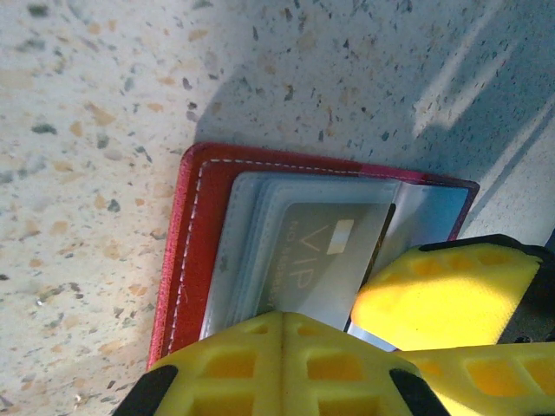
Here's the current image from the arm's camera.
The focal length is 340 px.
- Please give the horizontal and the vertical move that line up the jaws with the red card holder at column 211, row 166. Answer in a sentence.
- To aim the arm at the red card holder at column 211, row 166, jog it 1.5cm left and 4.9cm up.
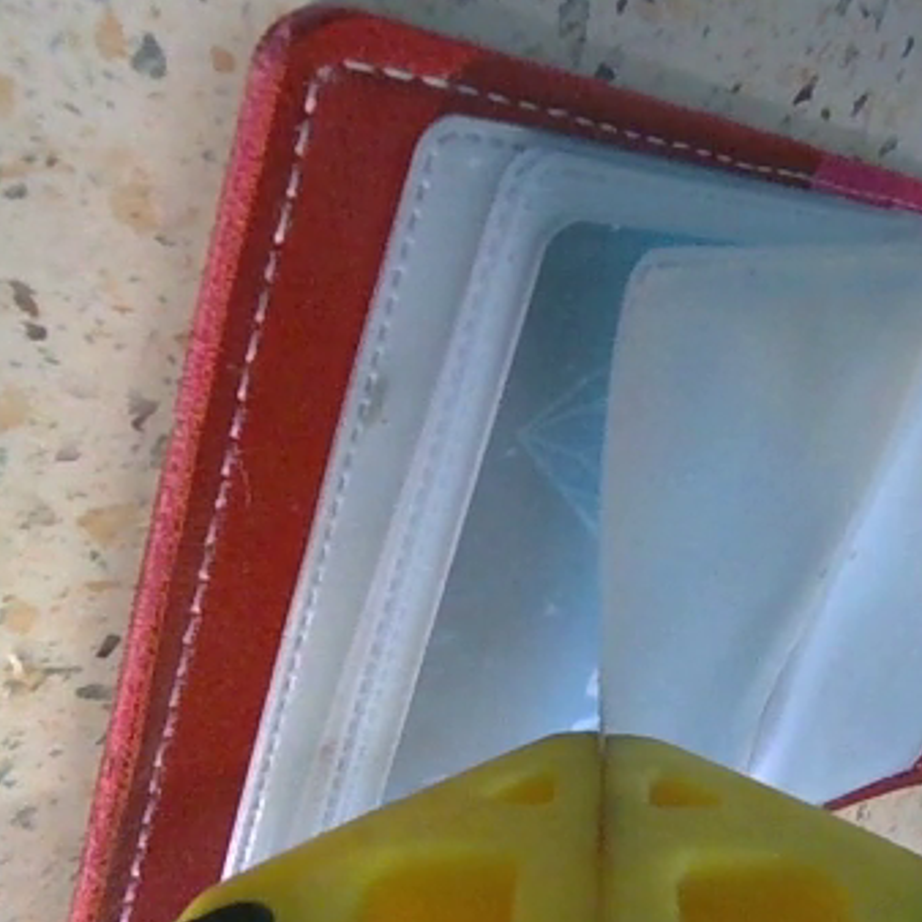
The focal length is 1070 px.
- Please give the horizontal and the vertical move that line up the jaws with the red card holder at column 347, row 85. Answer in a sentence.
- To aim the arm at the red card holder at column 347, row 85, jog it 1.8cm left and 5.9cm up.
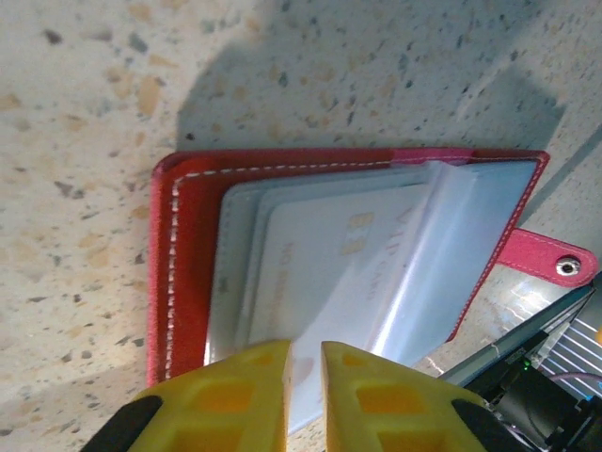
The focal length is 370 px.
- Please give the horizontal and the vertical move that line up the jaws with the red card holder at column 191, row 181. Answer in a sentence.
- To aim the arm at the red card holder at column 191, row 181, jog it 2.0cm left and 5.1cm up.
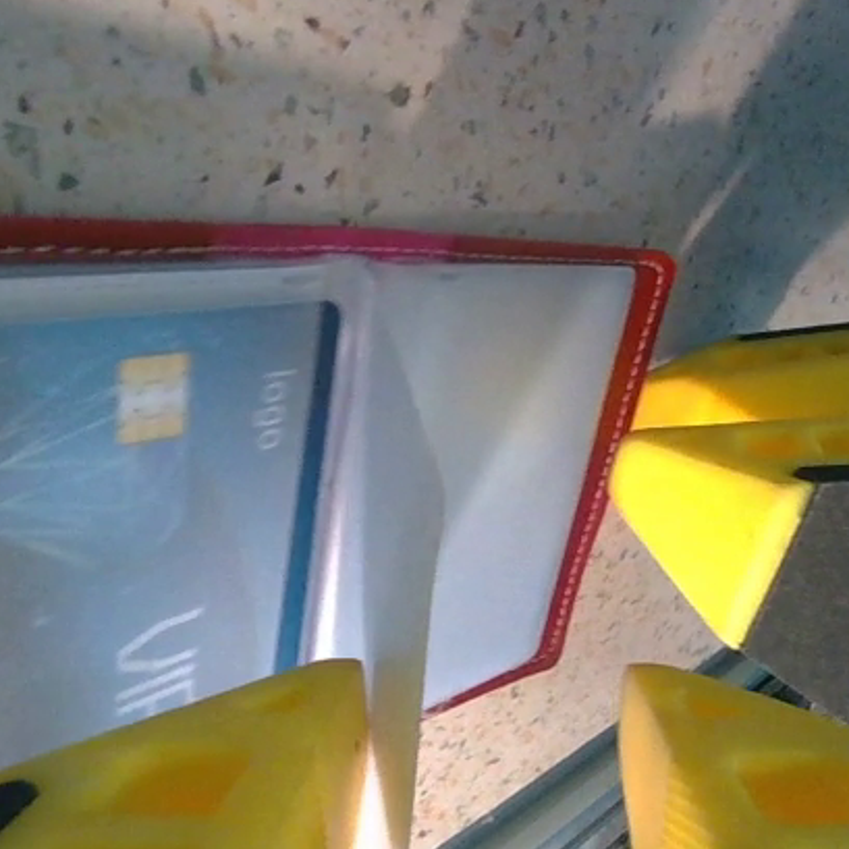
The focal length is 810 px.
- Please give the horizontal and the vertical move that line up the jaws with the blue card at column 104, row 480. Answer in a sentence.
- To aim the arm at the blue card at column 104, row 480, jog it 4.8cm left and 1.9cm up.
